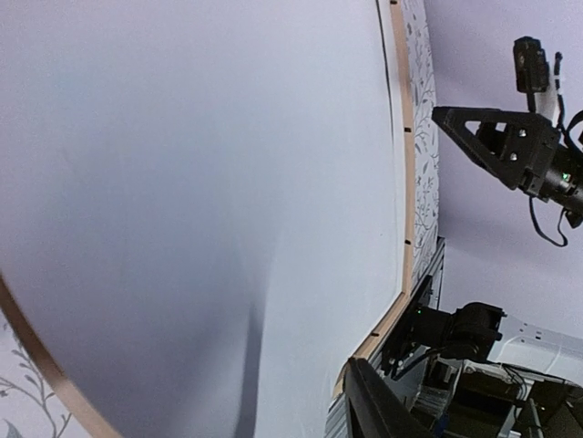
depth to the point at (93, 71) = 9.6 centimeters
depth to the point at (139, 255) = 12.5 centimeters
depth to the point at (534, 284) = 49.0 centimeters
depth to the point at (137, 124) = 11.5 centimeters
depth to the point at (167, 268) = 13.6 centimeters
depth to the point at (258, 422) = 20.0 centimeters
